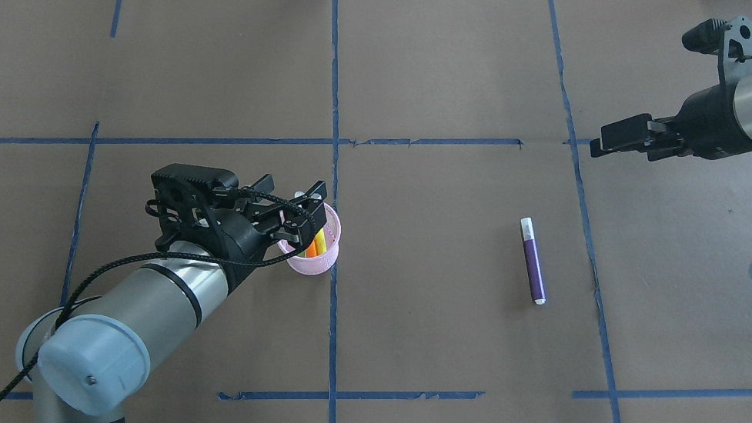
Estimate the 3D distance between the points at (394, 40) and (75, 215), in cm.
61.7
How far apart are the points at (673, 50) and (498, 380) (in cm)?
67.8
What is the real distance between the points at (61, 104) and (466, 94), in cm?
69.8
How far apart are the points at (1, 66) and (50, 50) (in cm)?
8.4
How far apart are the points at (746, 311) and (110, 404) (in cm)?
86.7
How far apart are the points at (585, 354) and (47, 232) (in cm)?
83.1
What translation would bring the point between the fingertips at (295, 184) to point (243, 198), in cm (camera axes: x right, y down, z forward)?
-5.4, 1.8, -5.2
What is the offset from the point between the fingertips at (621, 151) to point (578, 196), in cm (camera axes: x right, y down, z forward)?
2.2, 5.5, 17.9
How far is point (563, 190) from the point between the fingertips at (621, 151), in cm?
19.0
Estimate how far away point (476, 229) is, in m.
0.848
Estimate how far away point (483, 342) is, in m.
0.788
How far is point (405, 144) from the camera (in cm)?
89.8
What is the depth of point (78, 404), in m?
0.433
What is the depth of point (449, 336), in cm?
78.7
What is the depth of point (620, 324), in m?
0.792
